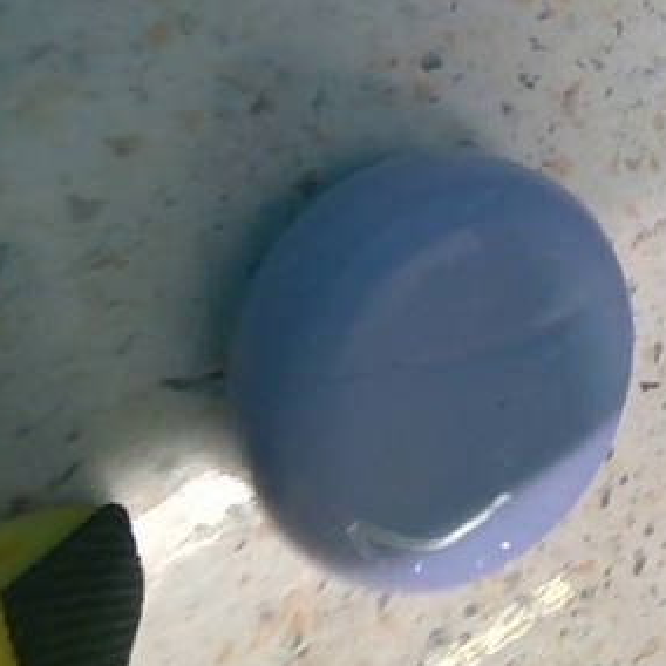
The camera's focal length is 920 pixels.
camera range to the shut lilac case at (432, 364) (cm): 9
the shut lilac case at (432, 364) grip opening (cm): 5
